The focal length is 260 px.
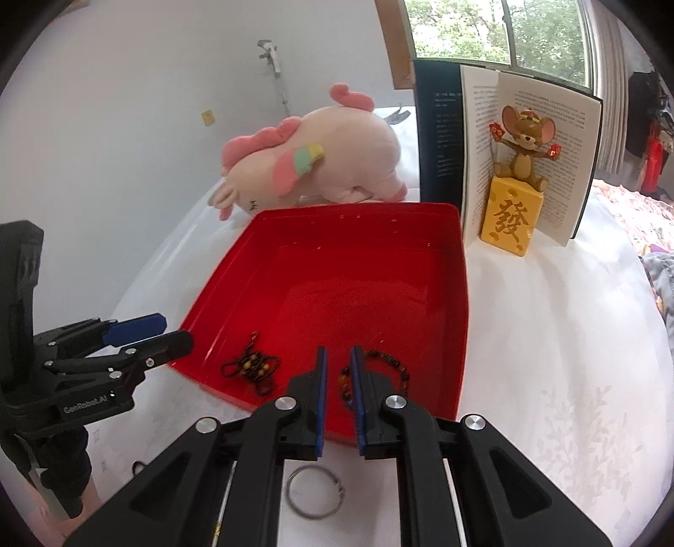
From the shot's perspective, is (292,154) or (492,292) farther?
(292,154)

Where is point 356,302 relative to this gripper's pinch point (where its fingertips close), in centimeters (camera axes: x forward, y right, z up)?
(14.8, 2.0, 1.8)

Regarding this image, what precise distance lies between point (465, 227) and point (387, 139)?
17.1 centimetres

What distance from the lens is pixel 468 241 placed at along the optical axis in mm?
282

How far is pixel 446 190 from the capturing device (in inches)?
10.59

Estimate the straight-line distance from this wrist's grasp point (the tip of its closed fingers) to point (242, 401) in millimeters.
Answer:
92

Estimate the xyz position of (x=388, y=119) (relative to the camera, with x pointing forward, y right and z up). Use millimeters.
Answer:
(321, 78, 249)

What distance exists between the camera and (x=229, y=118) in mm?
1243

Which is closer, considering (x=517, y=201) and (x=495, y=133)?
(x=495, y=133)

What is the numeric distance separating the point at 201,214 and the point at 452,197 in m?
0.553

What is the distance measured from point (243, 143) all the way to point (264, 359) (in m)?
0.300

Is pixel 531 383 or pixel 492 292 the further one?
pixel 492 292

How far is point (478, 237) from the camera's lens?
11.63 inches

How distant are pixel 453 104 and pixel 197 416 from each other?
1.400 ft

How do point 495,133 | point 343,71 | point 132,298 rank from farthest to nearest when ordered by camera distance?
1. point 343,71
2. point 132,298
3. point 495,133

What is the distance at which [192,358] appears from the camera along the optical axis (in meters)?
0.237

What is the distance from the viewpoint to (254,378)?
0.772ft

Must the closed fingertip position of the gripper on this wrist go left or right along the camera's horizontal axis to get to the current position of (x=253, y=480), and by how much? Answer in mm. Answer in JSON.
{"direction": "left", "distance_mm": 21}

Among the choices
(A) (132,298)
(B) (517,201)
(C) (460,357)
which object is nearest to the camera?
(C) (460,357)

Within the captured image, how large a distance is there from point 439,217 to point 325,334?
17.4 centimetres

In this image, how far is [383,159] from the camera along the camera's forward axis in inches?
12.89

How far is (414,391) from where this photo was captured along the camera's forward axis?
0.199 m

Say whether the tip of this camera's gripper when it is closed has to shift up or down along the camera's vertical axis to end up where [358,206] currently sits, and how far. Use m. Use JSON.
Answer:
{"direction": "up", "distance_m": 0.127}

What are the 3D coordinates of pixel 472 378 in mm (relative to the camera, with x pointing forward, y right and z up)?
(191, 118, -80)

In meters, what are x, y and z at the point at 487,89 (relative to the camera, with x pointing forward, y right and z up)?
(0.169, 0.152, 0.198)

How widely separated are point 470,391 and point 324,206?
0.820 feet

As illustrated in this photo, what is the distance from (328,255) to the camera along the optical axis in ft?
1.105
